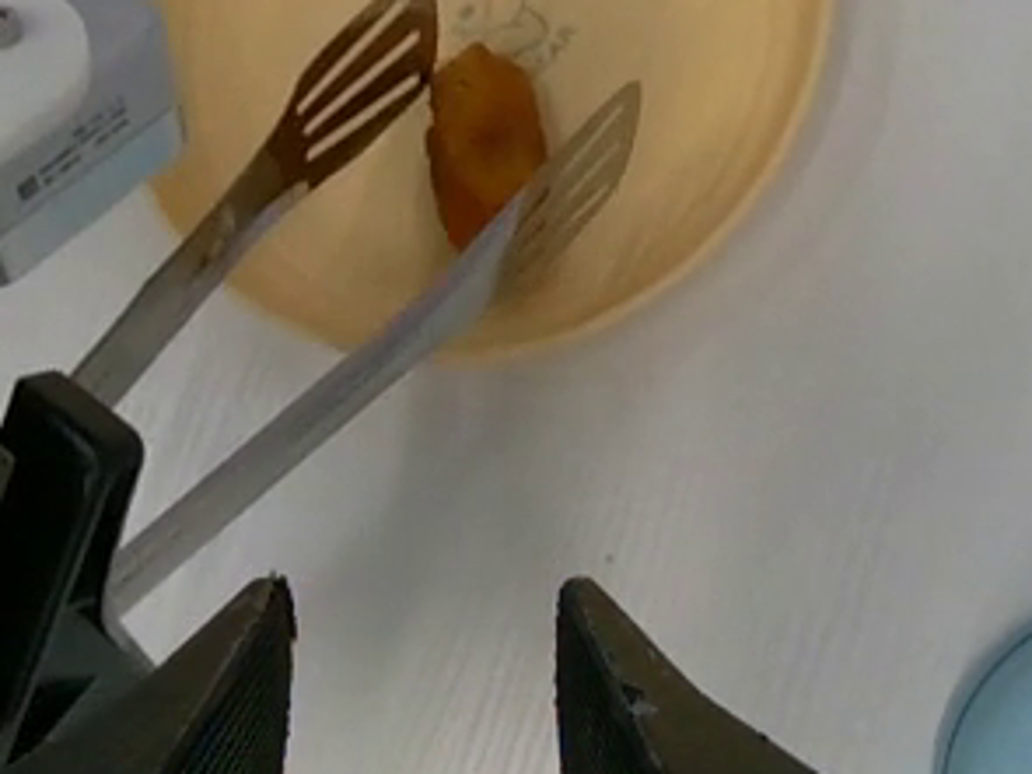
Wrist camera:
physical length of the food: 4.6 cm
depth to the food: 36.6 cm
the food width, estimated: 3.1 cm
